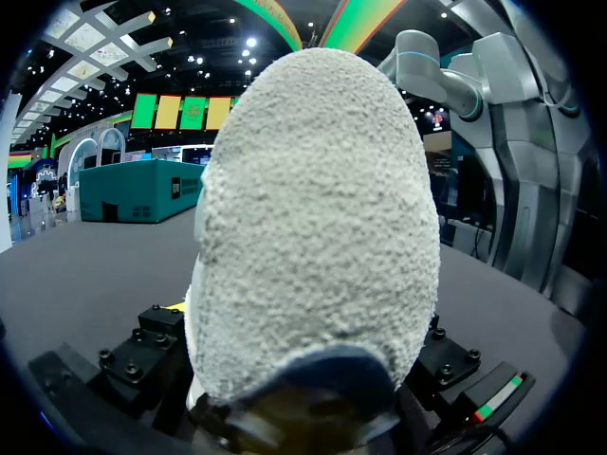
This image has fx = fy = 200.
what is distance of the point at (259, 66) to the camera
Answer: Somewhere near 428 cm.
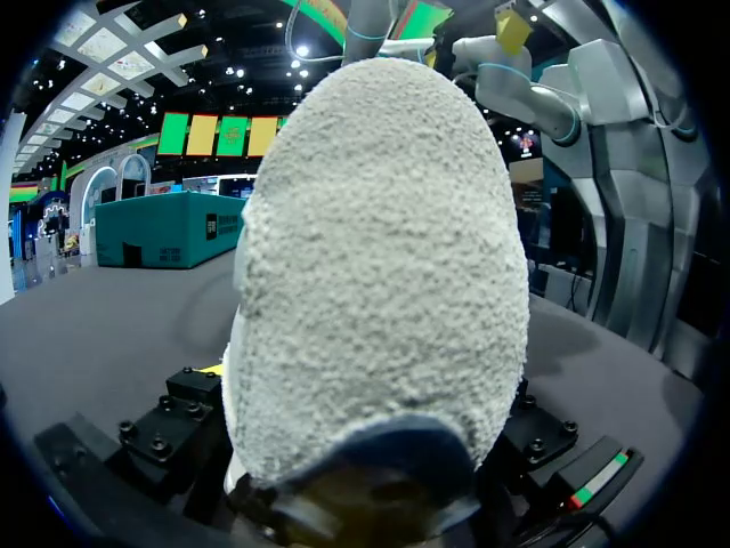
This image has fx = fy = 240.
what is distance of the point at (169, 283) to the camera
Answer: Somewhere near 28 cm.
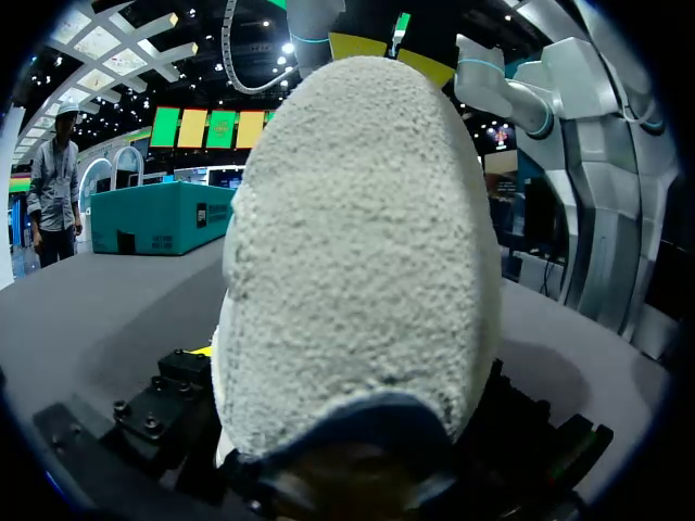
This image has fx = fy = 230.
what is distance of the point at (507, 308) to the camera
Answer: Somewhere near 23 cm.
